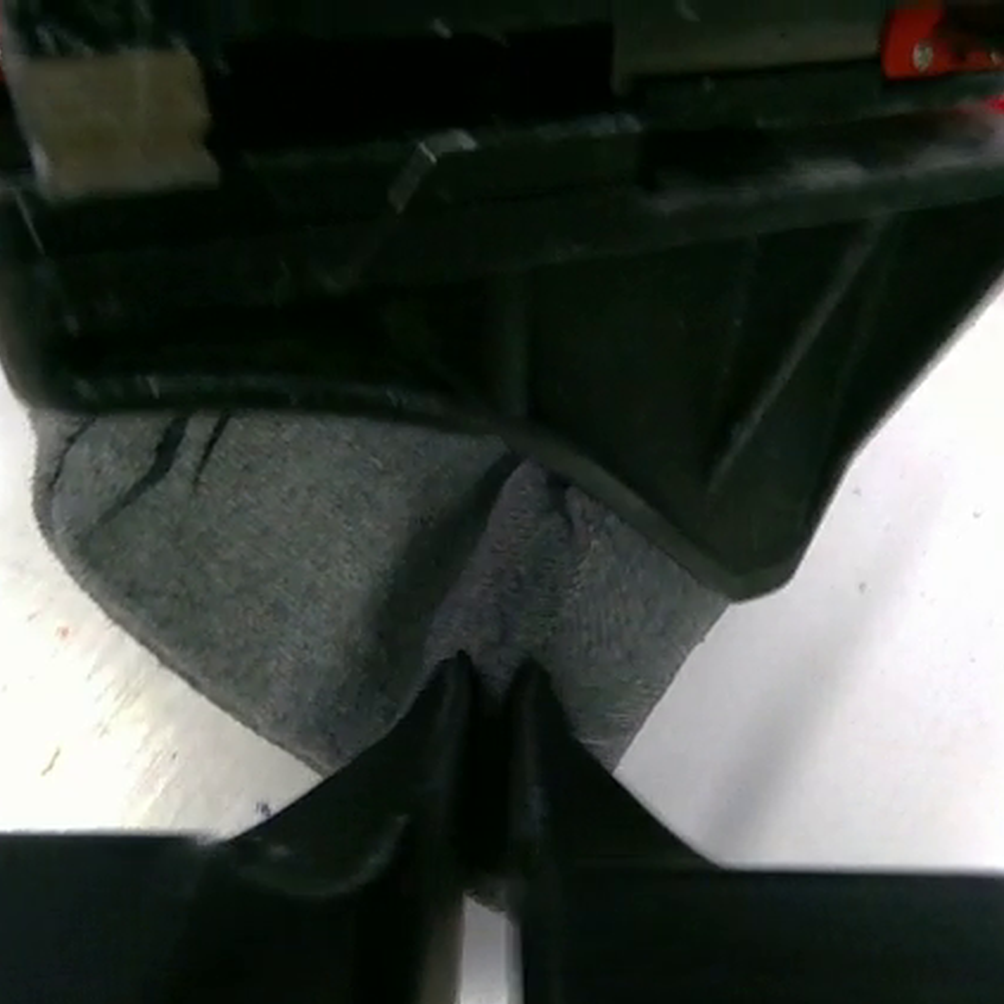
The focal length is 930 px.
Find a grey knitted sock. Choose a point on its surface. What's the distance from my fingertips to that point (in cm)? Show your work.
Where the fingertips would meet: at (498, 686), depth ≈ 14.9 cm
Grey knitted sock: at (304, 558), depth ≈ 15.2 cm
Ahead = object depth − fingertip depth = 15.2 − 14.9 = 0.3 cm
Right of the fingertips ≈ -3.2 cm
Down from the fingertips ≈ -2.0 cm
Total distance = √(ahead² + right² + down²) = √(0.3² + (-3.2)² + (-2.0)²) = 3.8 cm
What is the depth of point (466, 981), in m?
0.162
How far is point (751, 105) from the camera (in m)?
0.079
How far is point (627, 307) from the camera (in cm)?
9.3
